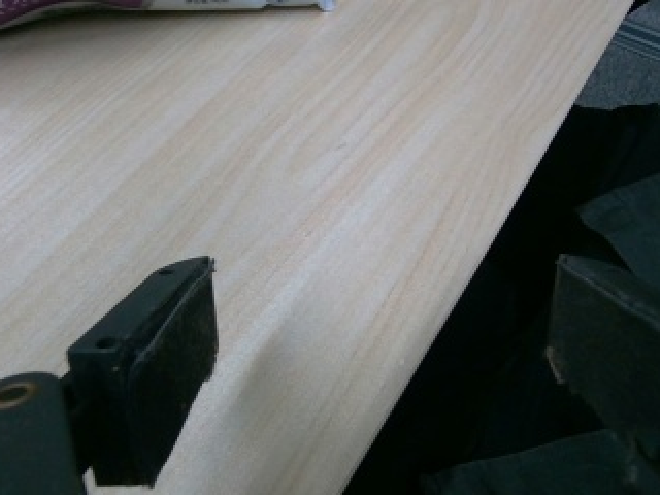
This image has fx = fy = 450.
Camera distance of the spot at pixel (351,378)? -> ~4.7 inches.
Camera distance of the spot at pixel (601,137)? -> ~12.9 inches.
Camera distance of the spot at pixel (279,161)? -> ~5.9 inches.
